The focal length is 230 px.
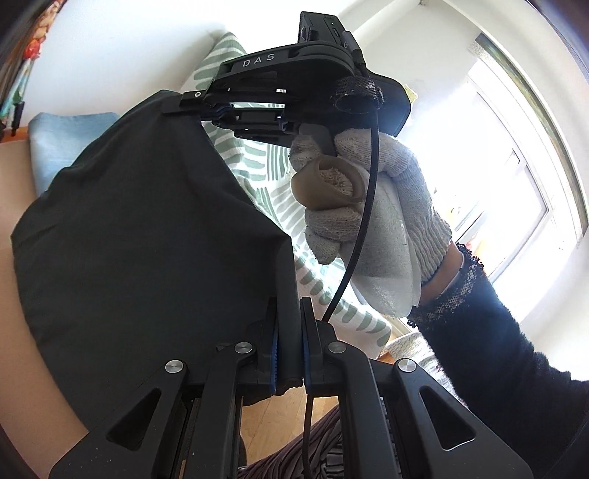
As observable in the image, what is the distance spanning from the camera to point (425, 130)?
46.61 inches

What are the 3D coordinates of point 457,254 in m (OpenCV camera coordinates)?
(0.140, 0.008, 0.152)

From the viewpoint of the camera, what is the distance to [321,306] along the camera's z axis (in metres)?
0.56

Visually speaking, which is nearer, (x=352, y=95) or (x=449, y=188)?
(x=352, y=95)

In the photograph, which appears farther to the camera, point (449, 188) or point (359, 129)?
point (449, 188)

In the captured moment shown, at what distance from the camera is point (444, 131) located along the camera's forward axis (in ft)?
3.74

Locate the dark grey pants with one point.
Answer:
(147,240)

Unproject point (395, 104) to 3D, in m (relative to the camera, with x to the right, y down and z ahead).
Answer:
(0.067, -0.090, 0.114)

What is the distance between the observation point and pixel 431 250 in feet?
0.48

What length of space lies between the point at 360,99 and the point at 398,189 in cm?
6.4

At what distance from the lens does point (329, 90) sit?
107 mm

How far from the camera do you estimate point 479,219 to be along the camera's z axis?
1.26 meters

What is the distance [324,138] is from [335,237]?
6.4 centimetres

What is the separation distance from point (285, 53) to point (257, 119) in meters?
0.08

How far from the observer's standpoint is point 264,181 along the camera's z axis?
2.806ft

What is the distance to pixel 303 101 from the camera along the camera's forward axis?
0.12 m

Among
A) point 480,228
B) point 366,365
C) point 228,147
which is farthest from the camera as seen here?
point 480,228

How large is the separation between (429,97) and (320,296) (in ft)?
4.75
